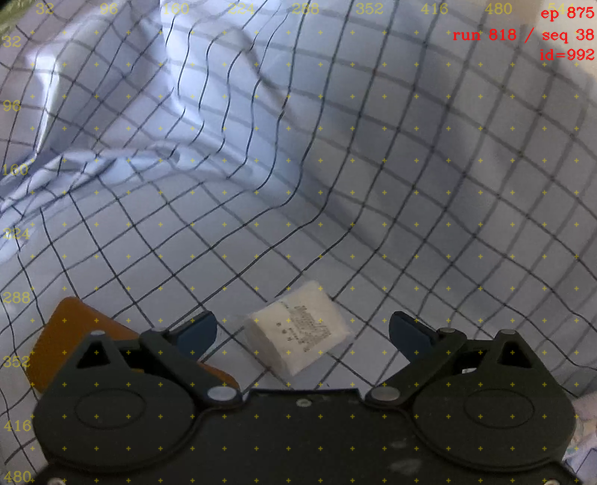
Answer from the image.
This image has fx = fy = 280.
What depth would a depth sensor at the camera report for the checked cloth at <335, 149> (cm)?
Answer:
about 23.4 centimeters
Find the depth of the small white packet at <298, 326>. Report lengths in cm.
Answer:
about 17.2 centimeters
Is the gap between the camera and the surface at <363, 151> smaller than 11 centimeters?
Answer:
no
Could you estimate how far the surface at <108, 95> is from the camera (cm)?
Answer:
about 22.9 centimeters
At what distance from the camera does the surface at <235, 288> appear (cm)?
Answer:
about 20.5 centimeters
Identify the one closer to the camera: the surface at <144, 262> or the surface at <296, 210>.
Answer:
the surface at <144, 262>
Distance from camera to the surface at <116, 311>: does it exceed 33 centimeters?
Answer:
no
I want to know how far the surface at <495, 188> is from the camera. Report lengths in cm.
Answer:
about 17.9 centimeters
